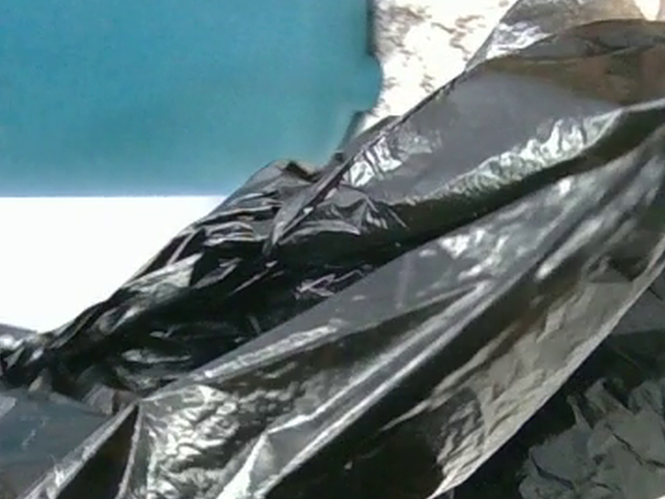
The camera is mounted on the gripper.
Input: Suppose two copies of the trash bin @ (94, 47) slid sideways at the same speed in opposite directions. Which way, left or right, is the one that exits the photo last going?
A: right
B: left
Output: A
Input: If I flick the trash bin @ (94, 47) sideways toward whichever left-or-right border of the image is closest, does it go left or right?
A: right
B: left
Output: B
